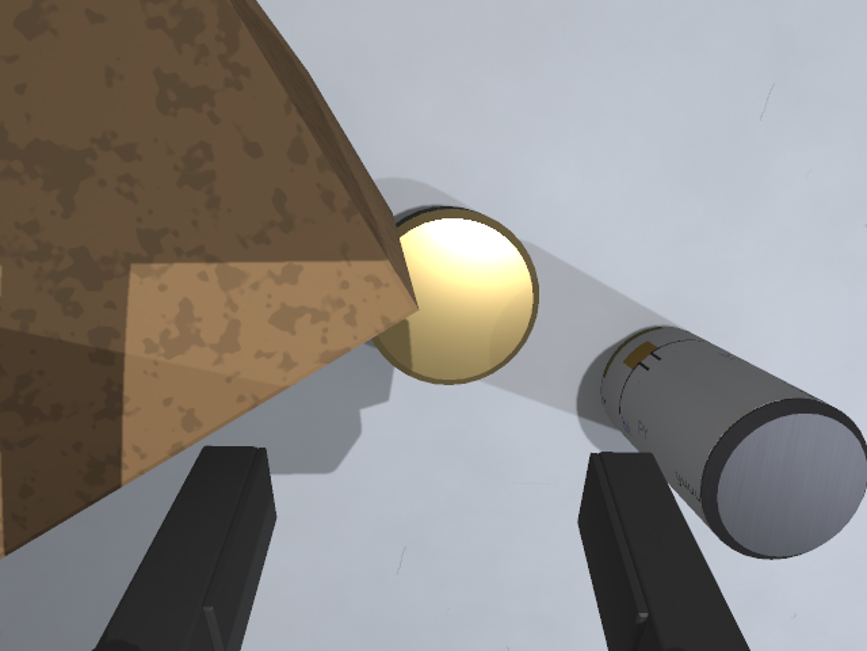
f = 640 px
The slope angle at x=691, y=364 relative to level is 90 deg.
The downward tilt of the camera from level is 76 deg.
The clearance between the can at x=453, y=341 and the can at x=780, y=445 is 55 millimeters.
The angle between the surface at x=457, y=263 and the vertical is 90 deg.
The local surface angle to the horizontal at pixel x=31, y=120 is 0 deg.
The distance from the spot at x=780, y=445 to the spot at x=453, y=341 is 142 millimeters.
